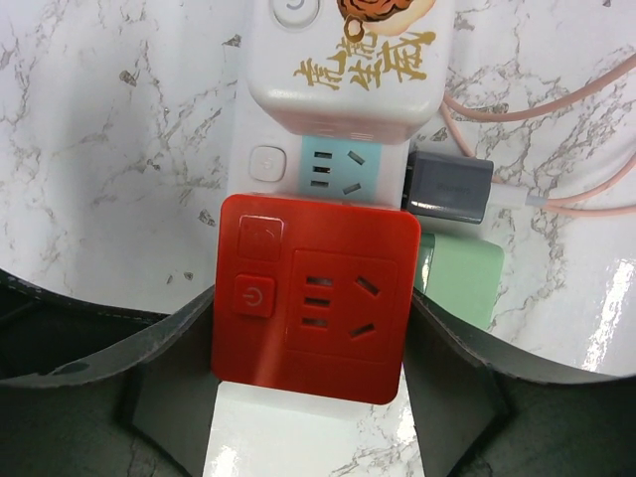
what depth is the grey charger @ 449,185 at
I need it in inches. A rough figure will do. 6 inches.
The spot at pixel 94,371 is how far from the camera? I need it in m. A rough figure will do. 0.07 meters.
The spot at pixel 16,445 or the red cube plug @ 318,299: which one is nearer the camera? The spot at pixel 16,445.
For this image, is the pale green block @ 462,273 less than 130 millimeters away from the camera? No.
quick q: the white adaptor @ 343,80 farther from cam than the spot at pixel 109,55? No.
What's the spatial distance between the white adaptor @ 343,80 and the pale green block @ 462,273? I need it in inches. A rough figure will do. 4 inches.
